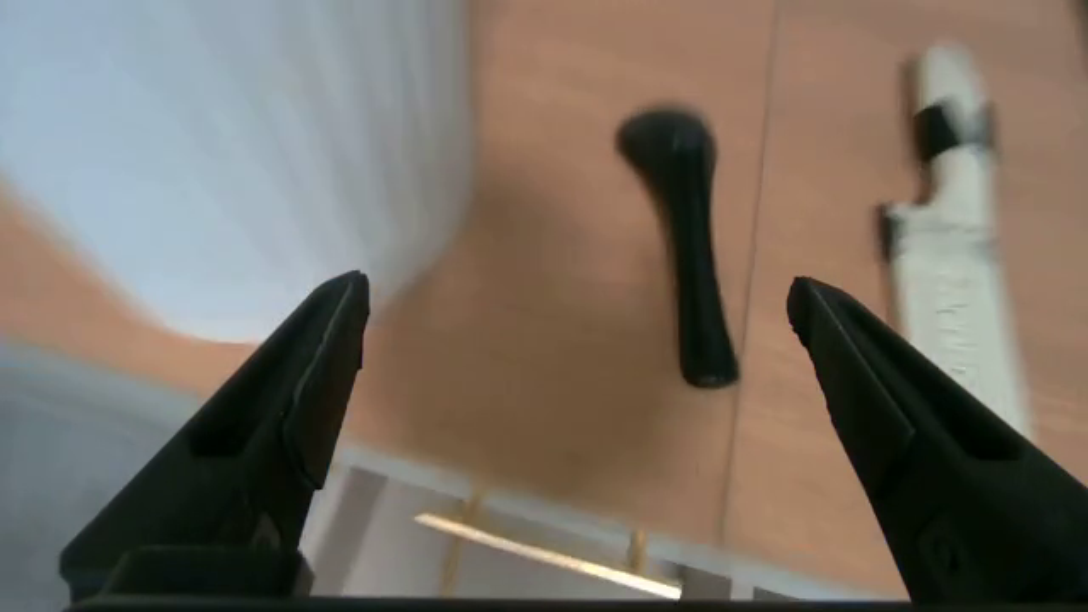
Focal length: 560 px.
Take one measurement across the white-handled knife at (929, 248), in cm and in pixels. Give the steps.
Physical size ≈ 5.2 cm
Endpoints: (882, 254), (995, 240)
Size in the image = √((995 − 882)² + (254 − 240)²) = 114 px
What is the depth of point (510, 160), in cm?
24.9
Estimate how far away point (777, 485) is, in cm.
19.2
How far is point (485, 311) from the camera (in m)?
0.213
